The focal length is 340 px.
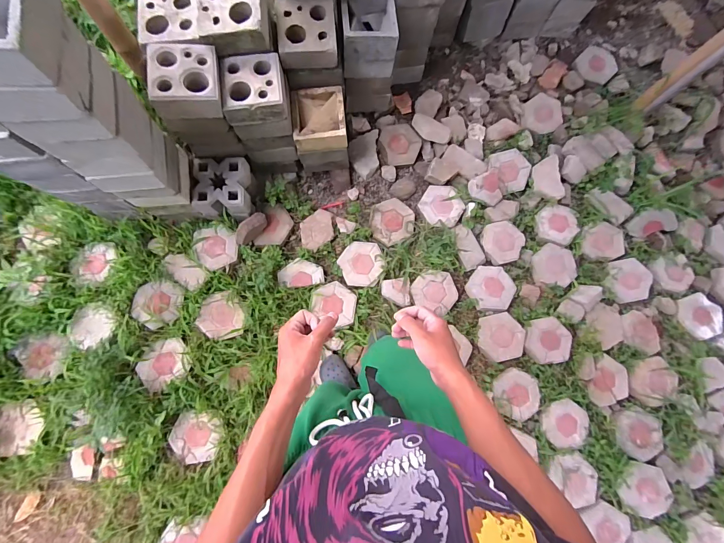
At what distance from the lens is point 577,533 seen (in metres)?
0.363

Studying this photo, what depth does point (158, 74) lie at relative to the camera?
3.379ft

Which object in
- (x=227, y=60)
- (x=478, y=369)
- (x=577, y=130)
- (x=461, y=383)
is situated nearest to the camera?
(x=461, y=383)

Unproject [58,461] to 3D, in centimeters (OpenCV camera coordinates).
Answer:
(-108.9, 68.1, 122.7)

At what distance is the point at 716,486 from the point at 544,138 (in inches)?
65.40

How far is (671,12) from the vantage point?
178.0cm

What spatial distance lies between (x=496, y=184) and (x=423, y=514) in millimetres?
1503

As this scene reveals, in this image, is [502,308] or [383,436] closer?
[383,436]

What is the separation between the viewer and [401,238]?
4.946 feet

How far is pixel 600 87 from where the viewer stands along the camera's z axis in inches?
65.49

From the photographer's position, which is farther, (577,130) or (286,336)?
(577,130)

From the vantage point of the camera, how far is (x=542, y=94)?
168.5 cm

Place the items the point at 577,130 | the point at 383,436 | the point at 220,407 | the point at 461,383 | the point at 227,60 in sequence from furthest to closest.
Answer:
the point at 577,130, the point at 220,407, the point at 227,60, the point at 461,383, the point at 383,436

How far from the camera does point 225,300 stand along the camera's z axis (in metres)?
1.413

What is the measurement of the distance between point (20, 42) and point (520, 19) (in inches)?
74.81

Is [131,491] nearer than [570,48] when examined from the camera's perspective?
Yes

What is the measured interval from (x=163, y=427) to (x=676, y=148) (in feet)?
8.472

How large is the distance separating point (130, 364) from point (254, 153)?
95.0 cm

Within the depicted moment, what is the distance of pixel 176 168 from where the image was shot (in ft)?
4.069

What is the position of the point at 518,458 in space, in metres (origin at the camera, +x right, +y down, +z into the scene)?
(0.189, 0.226, 0.412)

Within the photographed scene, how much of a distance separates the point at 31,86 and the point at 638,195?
2.151 metres

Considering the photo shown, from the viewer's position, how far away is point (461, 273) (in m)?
1.563

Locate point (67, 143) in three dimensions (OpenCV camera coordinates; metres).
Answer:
(-0.751, -0.328, 0.873)
